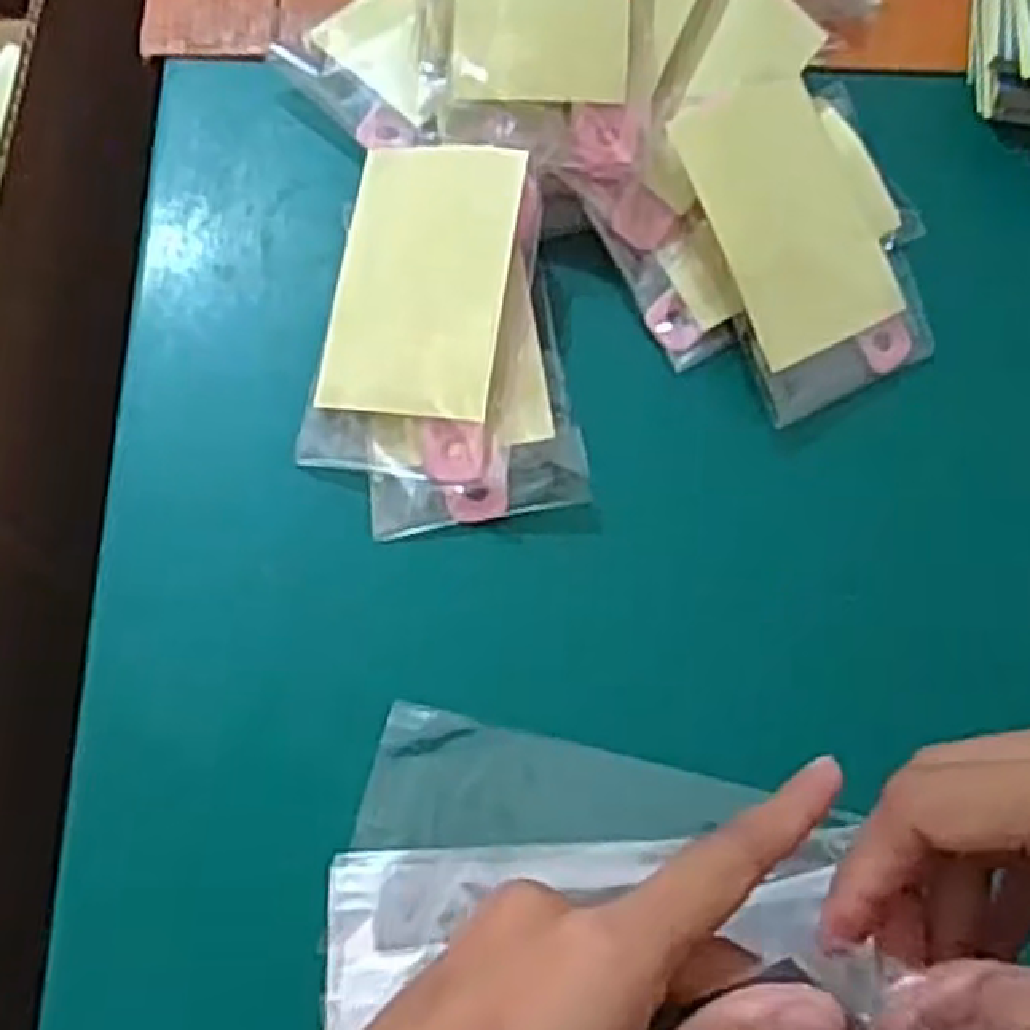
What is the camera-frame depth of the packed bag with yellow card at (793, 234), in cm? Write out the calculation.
Edge pixels: (748, 84), (852, 395)
True size across the line of sight ≈ 11.6 cm
Apparent size = sqrt((852 - 748)^2 + (395 - 84)^2) = 328 px
Focal length ≈ 1210 px
Distance from the camera = focal length * true size / apparent size = 1210 * 11.6 / 328 = 42.8 cm
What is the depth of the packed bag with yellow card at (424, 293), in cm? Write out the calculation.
Edge pixels: (420, 146), (420, 480)
True size across the line of sight ≈ 11.2 cm
Apparent size = 480 - 146 = 334 px
Distance from the camera = focal length * true size / apparent size = 1210 * 11.2 / 334 = 40.6 cm
